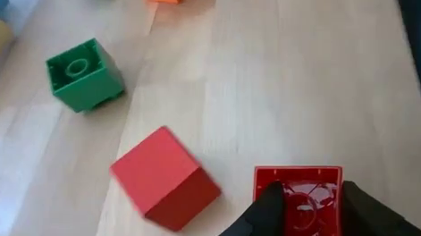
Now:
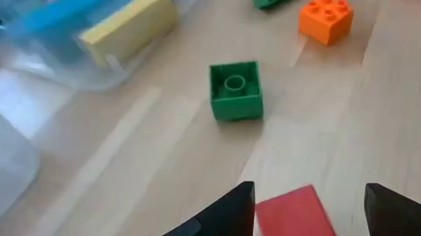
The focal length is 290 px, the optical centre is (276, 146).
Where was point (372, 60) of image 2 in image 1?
[224, 0]
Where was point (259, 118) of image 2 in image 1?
[124, 94]
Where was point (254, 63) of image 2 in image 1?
[92, 41]
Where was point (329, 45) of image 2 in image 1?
[180, 1]
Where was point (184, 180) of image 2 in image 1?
[60, 181]
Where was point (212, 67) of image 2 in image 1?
[48, 61]
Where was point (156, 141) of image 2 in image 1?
[22, 157]
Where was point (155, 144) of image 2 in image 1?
[21, 160]
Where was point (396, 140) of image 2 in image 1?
[262, 62]
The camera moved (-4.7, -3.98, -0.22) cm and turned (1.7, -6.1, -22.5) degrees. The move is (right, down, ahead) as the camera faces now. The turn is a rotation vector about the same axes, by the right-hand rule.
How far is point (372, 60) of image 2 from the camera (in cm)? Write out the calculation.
Match in image 1: (224, 0)
Lens distortion: small
Corrected for the turn = (224, 0) rotated by (-1.7, 6.1, 22.5) degrees = (312, 8)
Disparity in x = 312 - 372 = -60 px
Pixels from centre = 312 - 276 = 36 px
Depth = (focal length * move right - pixels from centre * move ahead) / disparity = (290 * (-4.7) - 36 * (-0.22)) / (-60) = (-1363 - (-7.92)) / (-60) = -1355.08 / (-60) = 22.6 cm
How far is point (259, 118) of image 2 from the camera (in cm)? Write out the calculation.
Match in image 1: (124, 94)
Lens distortion: small
Corrected for the turn = (124, 94) rotated by (-1.7, 6.1, 22.5) degrees = (189, 59)
Disparity in x = 189 - 259 = -70 px
Pixels from centre = 189 - 276 = -87 px
Depth = (focal length * move right - pixels from centre * move ahead) / disparity = (290 * (-4.7) - (-87) * (-0.22)) / (-70) = (-1363 - 19.14) / (-70) = -1382.14 / (-70) = 19.7 cm
